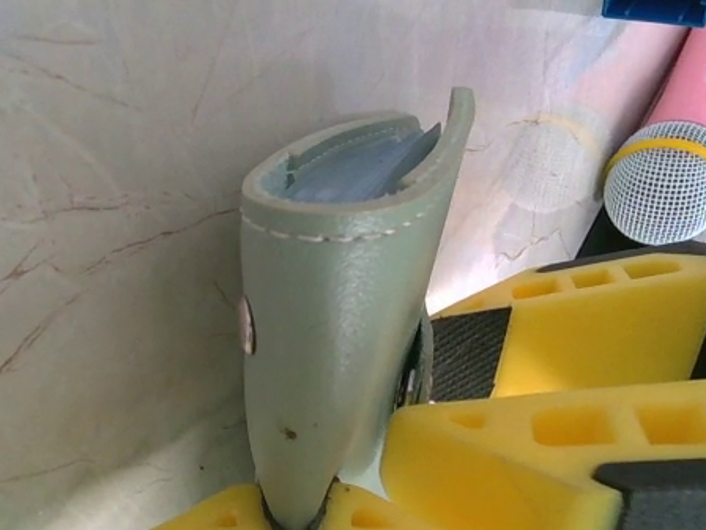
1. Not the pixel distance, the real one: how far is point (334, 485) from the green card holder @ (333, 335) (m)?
Around 0.028 m
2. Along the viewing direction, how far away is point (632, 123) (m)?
Around 0.326 m
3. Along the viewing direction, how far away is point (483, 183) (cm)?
Around 18.3 cm
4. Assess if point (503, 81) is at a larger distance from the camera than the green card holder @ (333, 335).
Yes
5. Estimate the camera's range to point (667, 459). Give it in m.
Around 0.075 m
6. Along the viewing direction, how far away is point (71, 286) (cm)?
Around 7.5 cm
